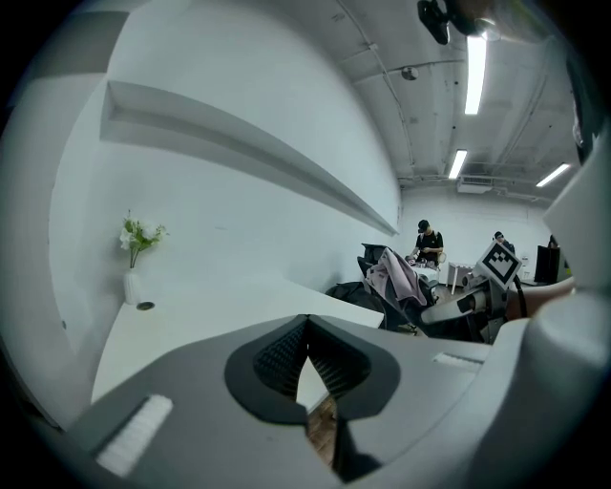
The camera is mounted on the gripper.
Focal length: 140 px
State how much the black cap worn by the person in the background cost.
The photo doesn't show what the cap cost, so I can't tell.
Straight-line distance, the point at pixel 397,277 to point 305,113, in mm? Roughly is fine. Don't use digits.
Nine hundred seventy-four millimetres.
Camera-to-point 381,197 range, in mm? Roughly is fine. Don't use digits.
Two thousand three millimetres.
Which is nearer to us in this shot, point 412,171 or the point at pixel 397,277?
The point at pixel 397,277.
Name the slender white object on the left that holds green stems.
a vase
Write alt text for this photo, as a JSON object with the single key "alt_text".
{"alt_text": "Fisheye view past a dark gripper toward a white room with a plant, draped fabric and people in the background under bright ceiling lights."}
